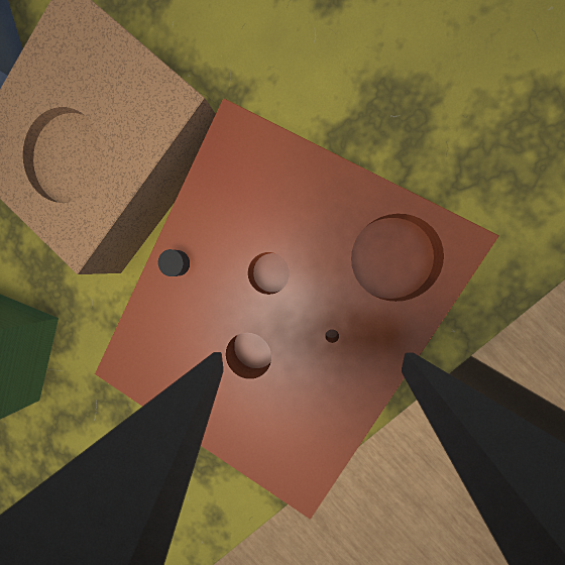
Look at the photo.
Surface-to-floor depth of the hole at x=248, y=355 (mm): 15
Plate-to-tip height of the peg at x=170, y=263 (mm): 7
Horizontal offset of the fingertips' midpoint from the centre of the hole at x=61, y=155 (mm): 177
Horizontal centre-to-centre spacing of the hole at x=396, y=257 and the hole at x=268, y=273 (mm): 67
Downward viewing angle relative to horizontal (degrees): 81
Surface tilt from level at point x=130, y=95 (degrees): 0
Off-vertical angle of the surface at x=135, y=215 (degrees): 0
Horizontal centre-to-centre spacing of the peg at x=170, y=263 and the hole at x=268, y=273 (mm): 54
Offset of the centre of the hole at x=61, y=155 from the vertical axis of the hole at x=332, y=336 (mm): 185
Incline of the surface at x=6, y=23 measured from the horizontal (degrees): 90
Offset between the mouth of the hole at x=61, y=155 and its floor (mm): 6
